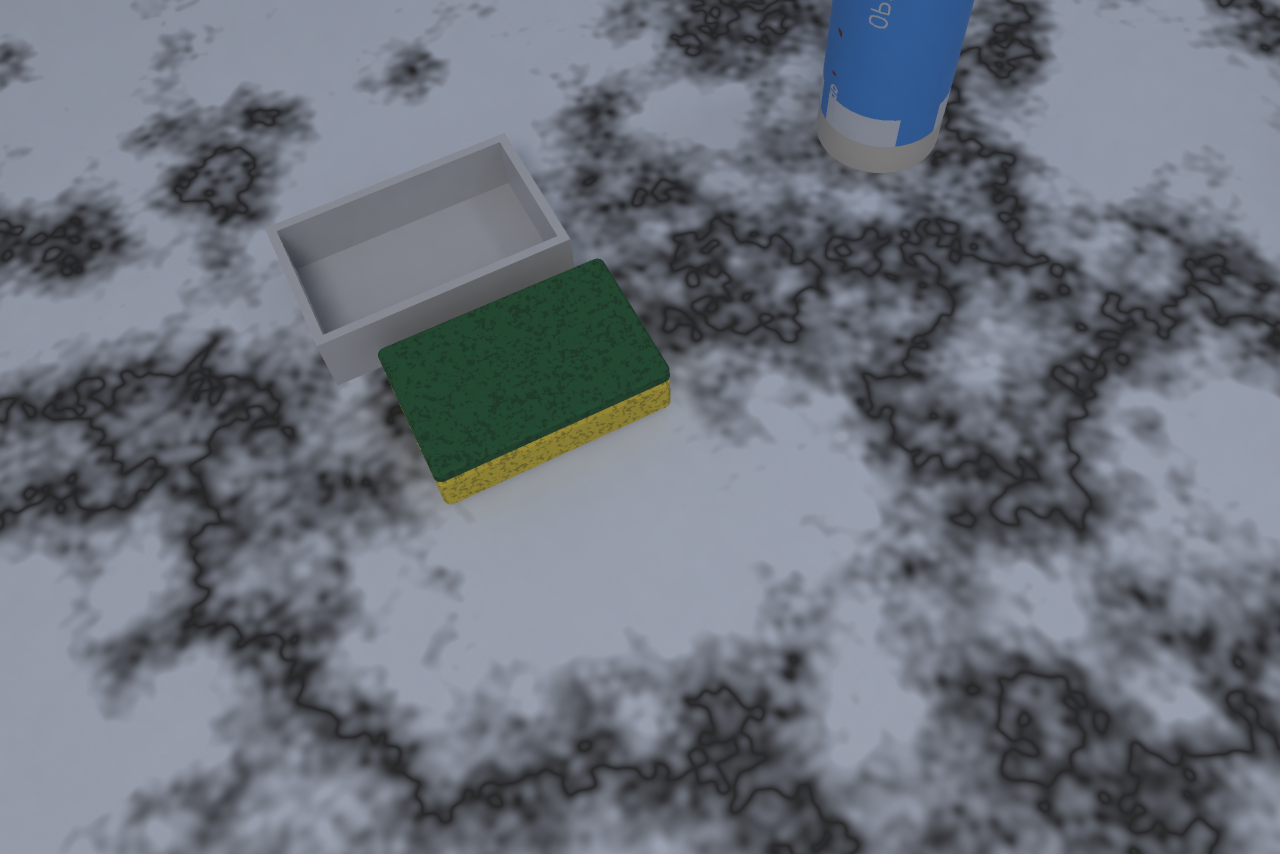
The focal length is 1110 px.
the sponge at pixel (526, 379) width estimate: 6.1 centimetres
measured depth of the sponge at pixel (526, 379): 38.3 centimetres
